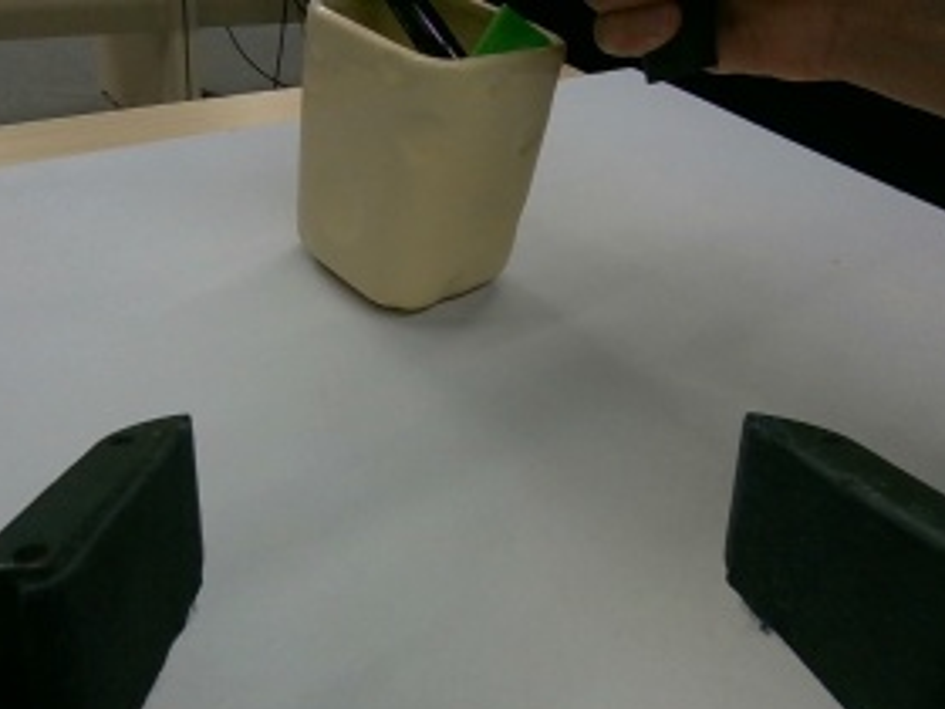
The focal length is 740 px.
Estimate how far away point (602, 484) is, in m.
0.27
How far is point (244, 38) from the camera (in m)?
1.86
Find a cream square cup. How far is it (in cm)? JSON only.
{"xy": [420, 126], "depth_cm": 26.7}
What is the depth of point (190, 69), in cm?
167.6
